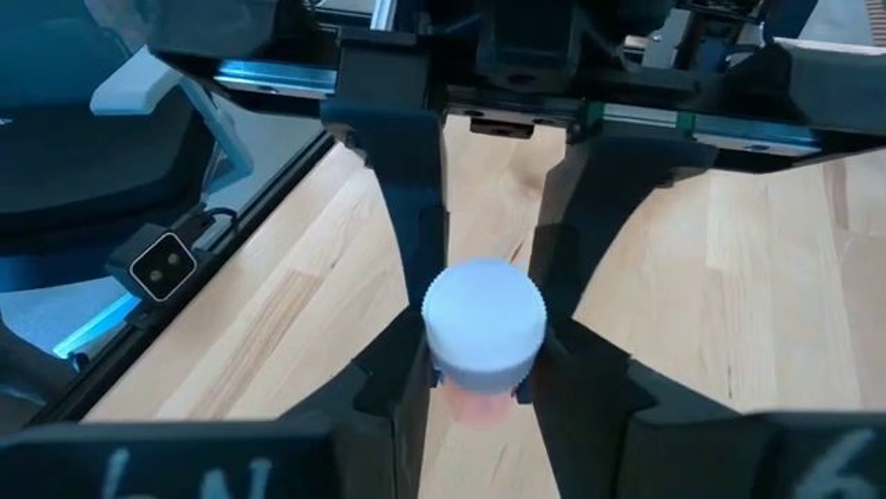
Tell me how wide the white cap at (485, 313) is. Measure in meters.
0.024 m
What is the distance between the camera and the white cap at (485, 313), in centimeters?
9.0 cm
